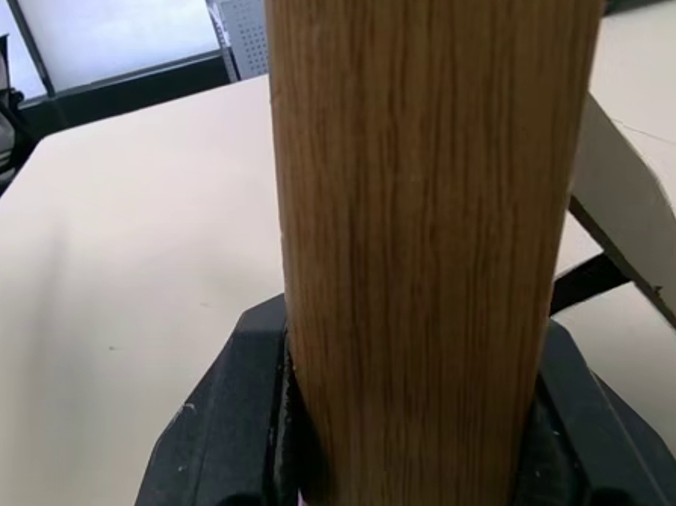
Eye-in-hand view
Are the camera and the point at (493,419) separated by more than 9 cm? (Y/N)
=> N.
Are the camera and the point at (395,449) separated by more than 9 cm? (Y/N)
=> N.
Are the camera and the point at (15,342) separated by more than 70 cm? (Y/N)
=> N.
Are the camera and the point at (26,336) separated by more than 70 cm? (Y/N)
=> N.
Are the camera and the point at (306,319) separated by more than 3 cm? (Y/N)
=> Y.
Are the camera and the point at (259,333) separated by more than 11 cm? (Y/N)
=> N.
